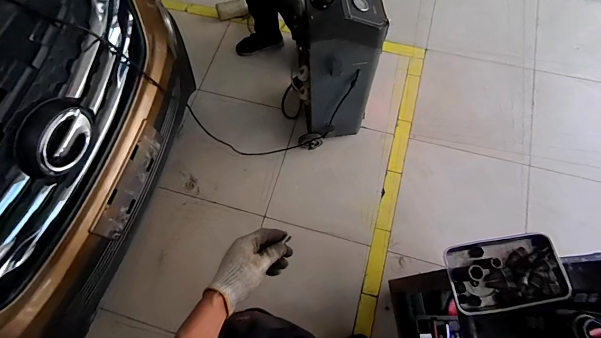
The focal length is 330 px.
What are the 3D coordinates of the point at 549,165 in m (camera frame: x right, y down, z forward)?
(1.260, -0.020, 1.683)

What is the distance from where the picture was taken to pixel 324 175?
1.637m

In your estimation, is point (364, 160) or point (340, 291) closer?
point (340, 291)

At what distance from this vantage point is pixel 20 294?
77.2 centimetres

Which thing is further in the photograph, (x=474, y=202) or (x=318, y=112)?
(x=474, y=202)

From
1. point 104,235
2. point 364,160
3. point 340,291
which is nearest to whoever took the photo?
point 104,235

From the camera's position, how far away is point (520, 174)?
1669 mm

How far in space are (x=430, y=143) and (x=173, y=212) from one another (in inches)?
52.81

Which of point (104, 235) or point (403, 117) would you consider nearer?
point (104, 235)

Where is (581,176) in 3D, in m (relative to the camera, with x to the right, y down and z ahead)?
(1.414, 0.039, 1.676)

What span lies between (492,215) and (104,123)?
1.739 metres

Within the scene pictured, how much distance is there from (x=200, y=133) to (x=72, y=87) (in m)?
0.846

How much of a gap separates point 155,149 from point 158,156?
1.73 inches

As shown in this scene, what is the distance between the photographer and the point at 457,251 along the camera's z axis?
71.9cm

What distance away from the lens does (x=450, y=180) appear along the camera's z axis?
1.722 meters

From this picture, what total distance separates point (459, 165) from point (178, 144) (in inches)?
56.70

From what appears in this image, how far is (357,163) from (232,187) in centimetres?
63.2

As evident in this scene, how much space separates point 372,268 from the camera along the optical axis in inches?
57.39

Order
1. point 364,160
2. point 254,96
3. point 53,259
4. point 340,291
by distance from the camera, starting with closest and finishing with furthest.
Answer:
point 53,259 → point 340,291 → point 364,160 → point 254,96

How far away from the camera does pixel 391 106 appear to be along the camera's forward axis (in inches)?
69.38

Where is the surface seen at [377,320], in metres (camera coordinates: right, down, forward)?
(0.323, 0.637, 1.397)

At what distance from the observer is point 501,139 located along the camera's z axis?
5.769 feet

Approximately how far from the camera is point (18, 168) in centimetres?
72.4
